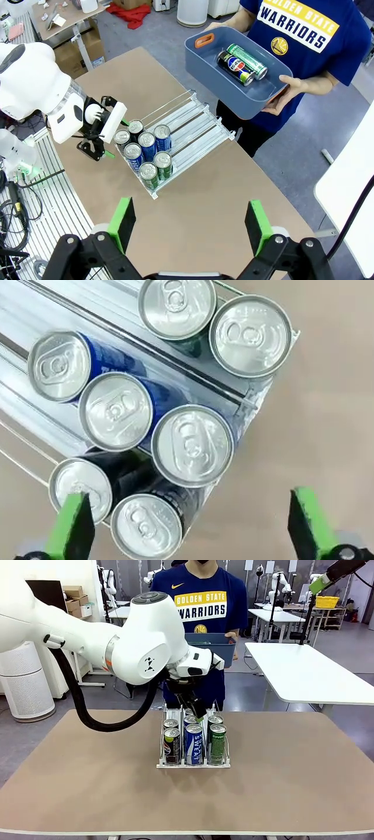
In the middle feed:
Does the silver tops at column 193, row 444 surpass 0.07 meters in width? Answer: No.
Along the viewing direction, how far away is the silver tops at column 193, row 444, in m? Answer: The silver tops at column 193, row 444 sits 0.226 meters from the camera.
